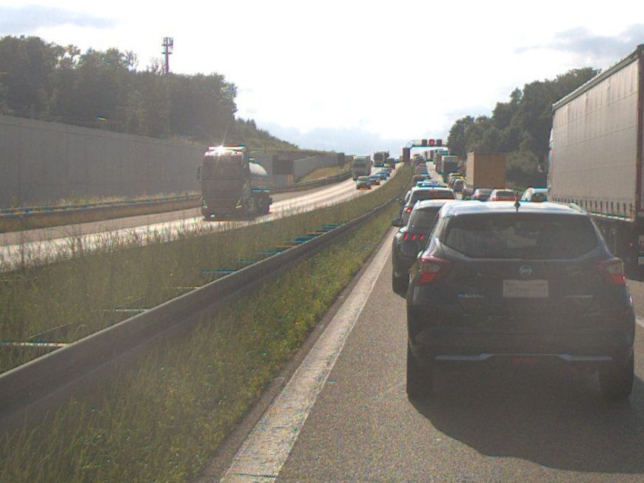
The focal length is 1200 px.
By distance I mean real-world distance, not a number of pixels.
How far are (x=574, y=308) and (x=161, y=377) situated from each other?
3.02 m

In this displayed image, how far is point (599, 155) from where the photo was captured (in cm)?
2533

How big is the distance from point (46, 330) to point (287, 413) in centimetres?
185

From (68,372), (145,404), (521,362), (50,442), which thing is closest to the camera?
(50,442)

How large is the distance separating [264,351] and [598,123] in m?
16.0

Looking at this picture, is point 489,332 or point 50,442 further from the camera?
point 489,332

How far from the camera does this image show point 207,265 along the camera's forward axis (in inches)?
438

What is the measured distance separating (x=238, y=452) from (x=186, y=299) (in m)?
2.06

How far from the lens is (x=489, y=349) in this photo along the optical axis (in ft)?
28.1

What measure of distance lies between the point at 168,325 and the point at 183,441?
2154mm

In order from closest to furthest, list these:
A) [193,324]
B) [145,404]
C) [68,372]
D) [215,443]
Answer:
[68,372]
[145,404]
[215,443]
[193,324]

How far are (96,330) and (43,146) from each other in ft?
248

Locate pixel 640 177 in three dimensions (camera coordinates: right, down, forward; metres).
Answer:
(5.41, -1.04, 19.98)

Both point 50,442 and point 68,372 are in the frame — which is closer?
point 50,442

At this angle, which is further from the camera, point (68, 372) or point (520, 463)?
point (520, 463)

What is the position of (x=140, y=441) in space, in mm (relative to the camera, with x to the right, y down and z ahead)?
(-915, 962, 6276)

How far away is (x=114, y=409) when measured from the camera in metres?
7.06

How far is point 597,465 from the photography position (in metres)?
6.82

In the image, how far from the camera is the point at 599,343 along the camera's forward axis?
854 centimetres

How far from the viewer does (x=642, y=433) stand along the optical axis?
25.8ft

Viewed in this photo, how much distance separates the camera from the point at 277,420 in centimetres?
833

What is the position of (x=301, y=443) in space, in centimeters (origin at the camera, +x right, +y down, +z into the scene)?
(-12, 122, 771)

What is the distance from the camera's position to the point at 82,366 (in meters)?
6.70
